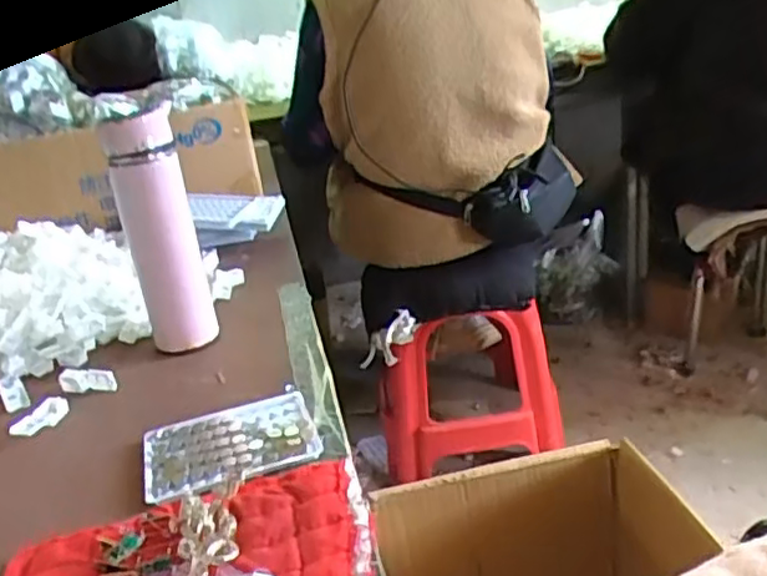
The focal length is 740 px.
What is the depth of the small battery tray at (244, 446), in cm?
57.8
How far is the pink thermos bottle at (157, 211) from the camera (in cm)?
71.7
